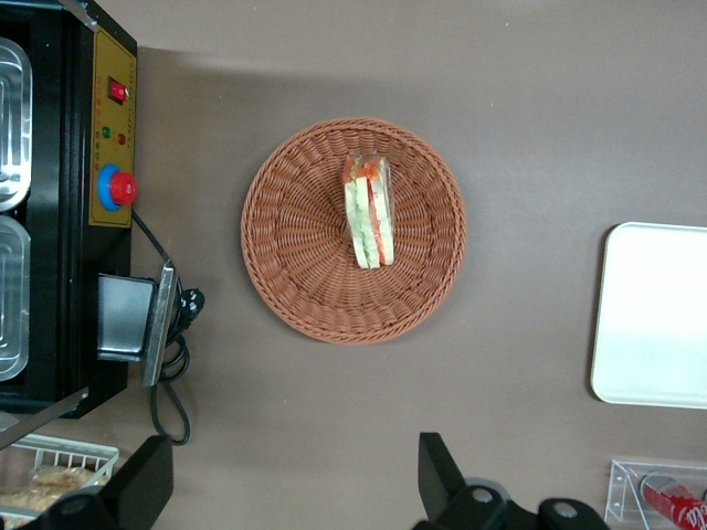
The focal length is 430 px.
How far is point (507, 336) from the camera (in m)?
0.614
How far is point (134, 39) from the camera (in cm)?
55.8
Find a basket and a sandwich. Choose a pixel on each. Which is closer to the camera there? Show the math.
Basket: at (288, 221), depth ≈ 58.9 cm
Sandwich: at (367, 211), depth ≈ 49.7 cm
Comparison: 49.7 < 58.9
Closer: sandwich
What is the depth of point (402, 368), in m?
0.615
